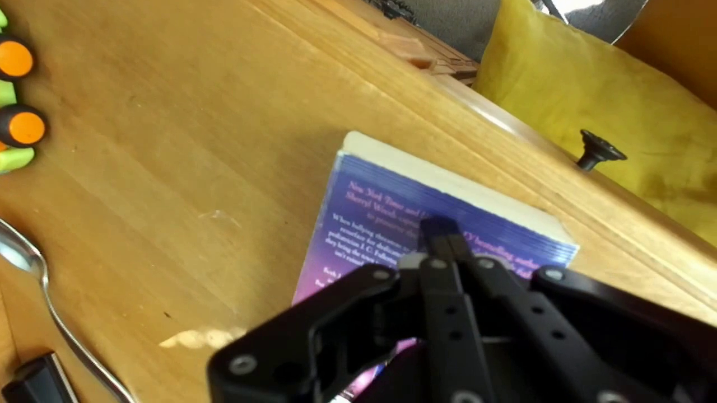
Taking 14 cm as the threshold, is the thick purple paperback book at (381, 224) beyond it from the camera?
a. No
b. Yes
Answer: b
what's the real distance point (218, 307) to the thick purple paperback book at (381, 224)
a. 33.1 cm
b. 15.5 cm
Answer: b
If I'm looking through this camera, how far away is point (455, 151)?
a. 63.8 cm
b. 117.2 cm
c. 34.7 cm
d. 18.9 cm
Answer: d
Given point (100, 71) and point (32, 354), return the one farther from the camera.
a. point (32, 354)
b. point (100, 71)
Answer: a
Tell me how far into the scene point (309, 74) sits, measured from the camera.
a. 11.8 cm
b. 20.4 cm
c. 35.2 cm
d. 6.8 cm
Answer: b
How far away does point (218, 307) sit from the point where this was shot?
a. 39.1 cm
b. 55.3 cm
c. 27.7 cm
d. 78.1 cm
Answer: c
how far point (100, 71) from point (309, 74)
a. 6.8 cm
b. 14.4 cm
Answer: b
Which lies at the greater depth: point (464, 302) or point (653, 41)?
a. point (653, 41)
b. point (464, 302)
Answer: a
